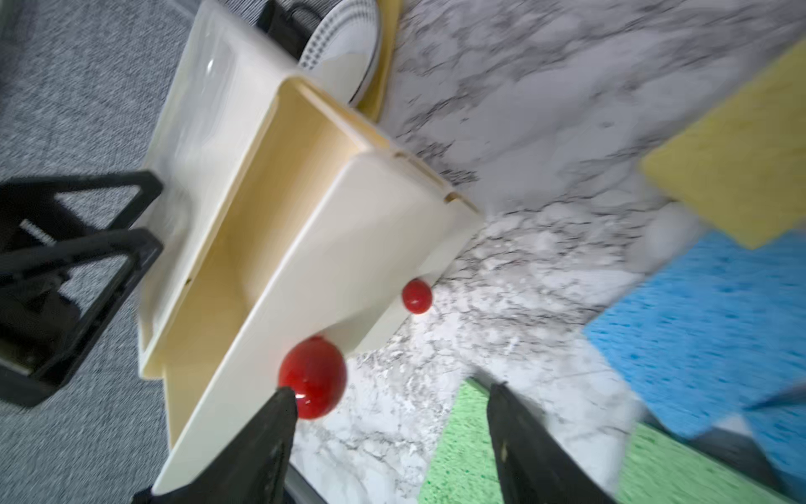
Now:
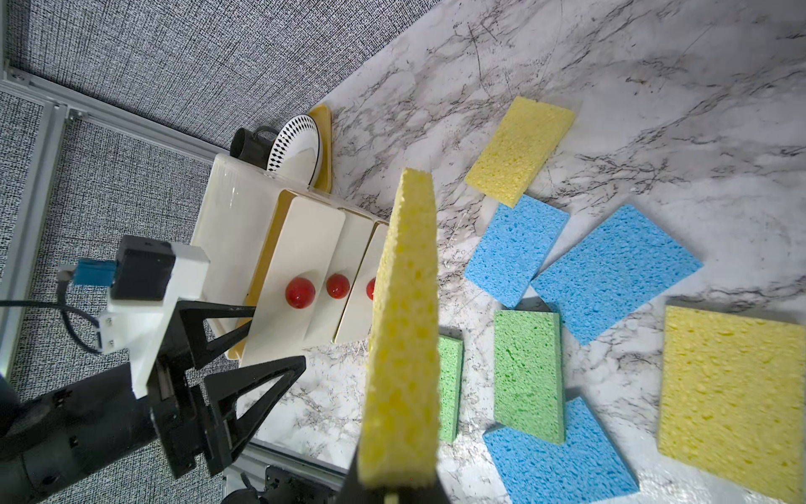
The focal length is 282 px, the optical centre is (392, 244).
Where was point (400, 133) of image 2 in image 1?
[514, 52]
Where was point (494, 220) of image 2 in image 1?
[686, 257]
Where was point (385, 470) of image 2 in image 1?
moved
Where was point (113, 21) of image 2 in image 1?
out of view
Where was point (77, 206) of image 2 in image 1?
[43, 54]
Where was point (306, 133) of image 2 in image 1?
[362, 26]
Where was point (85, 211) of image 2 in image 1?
[53, 64]
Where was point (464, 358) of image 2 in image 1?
hidden
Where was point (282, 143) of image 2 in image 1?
[325, 35]
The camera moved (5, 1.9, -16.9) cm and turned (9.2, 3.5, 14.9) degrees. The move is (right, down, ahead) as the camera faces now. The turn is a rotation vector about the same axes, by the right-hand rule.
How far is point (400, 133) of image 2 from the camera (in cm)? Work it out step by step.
Same point in image 1: (514, 52)
Lens distortion: small, but non-square pixels can throw off triangulation
Depth by eye ≈ 50.3 cm
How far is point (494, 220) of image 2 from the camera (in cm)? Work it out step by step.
Same point in image 1: (686, 257)
Lens distortion: small
With the camera's turn undone = (686, 257) rotated by (-9.2, -3.5, -14.9) degrees = (652, 230)
Parallax in x = 652 - 494 = 158 px
Pixels from centre = 652 - 392 = 260 px
Depth = (focal length × move right - pixels from centre × move ahead) / parallax = (282 × 5 - 260 × (-16.9)) / 158 = (1410 - (-4394)) / 158 = 5804 / 158 = 36.7 cm
